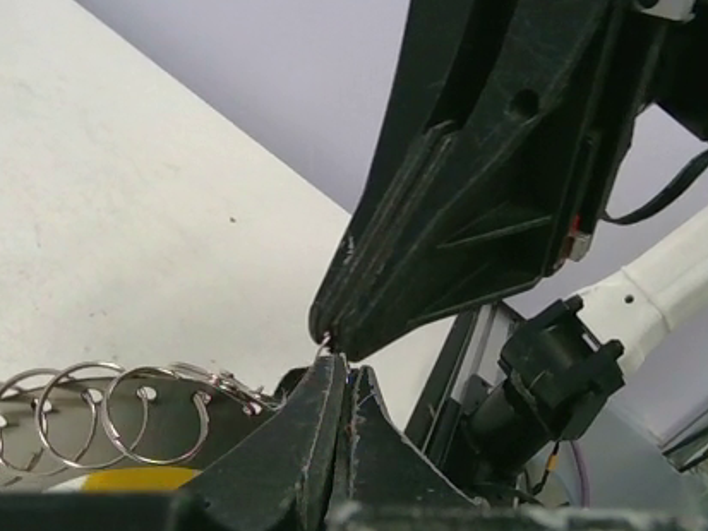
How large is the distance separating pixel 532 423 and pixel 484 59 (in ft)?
1.305

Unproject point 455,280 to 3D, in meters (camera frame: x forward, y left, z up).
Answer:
(0.199, -0.030, -0.004)

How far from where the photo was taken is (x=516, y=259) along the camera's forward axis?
0.208m

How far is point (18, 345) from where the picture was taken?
1.290ft

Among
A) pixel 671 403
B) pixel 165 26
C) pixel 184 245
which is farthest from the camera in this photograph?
pixel 165 26

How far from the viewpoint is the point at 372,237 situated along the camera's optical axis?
178 mm

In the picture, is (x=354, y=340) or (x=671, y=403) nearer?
(x=354, y=340)

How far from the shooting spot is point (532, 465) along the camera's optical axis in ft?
1.956

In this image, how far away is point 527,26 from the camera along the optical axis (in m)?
0.172

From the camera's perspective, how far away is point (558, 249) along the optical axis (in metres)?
0.211

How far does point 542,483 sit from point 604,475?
0.132 m

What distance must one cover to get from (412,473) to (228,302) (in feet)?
1.545

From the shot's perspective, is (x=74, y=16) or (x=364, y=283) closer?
(x=364, y=283)

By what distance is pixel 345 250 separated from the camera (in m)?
0.183

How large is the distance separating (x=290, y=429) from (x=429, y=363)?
0.564 metres

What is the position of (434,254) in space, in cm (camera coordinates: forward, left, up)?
(18.2, -2.2, 0.3)

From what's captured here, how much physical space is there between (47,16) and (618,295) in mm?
665

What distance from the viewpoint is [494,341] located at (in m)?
0.774

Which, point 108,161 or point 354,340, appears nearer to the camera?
point 354,340

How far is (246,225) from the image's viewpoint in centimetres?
65.1

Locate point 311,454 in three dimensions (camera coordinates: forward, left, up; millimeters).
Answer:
(90, 6, -26)

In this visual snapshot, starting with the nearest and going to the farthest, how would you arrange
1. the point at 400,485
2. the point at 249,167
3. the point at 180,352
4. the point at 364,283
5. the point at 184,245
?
the point at 400,485 < the point at 364,283 < the point at 180,352 < the point at 184,245 < the point at 249,167

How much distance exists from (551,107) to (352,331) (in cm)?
7.7
